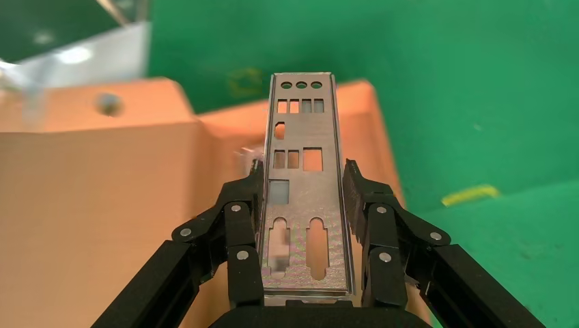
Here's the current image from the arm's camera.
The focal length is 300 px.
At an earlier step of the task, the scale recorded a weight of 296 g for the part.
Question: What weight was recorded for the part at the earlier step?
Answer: 296 g

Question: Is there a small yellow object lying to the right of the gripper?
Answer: Yes, a small yellow object lies on the surface to the right of the gripper.

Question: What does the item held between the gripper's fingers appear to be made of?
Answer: The held item appears to be made of metal.

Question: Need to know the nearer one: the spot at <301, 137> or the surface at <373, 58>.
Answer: the spot at <301, 137>

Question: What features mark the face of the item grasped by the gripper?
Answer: Its face is marked by a number of cutouts, including round, rectangular and elongated openings.

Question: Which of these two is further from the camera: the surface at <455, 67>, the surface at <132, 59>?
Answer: the surface at <132, 59>

